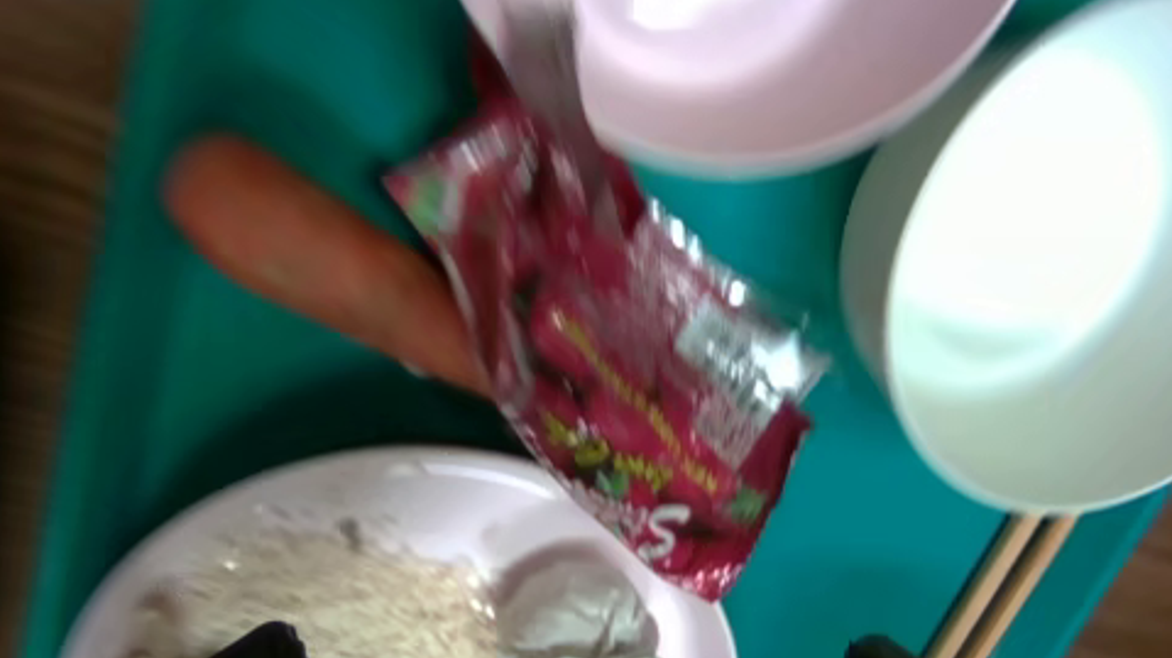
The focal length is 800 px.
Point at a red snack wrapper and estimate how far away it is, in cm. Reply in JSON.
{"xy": [654, 377], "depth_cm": 18.2}
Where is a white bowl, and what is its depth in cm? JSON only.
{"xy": [1099, 250], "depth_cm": 22.1}
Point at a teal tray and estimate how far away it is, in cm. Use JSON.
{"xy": [299, 52], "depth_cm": 17.6}
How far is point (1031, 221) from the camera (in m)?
0.216
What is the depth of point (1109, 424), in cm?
21.1
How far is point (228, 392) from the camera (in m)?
0.200
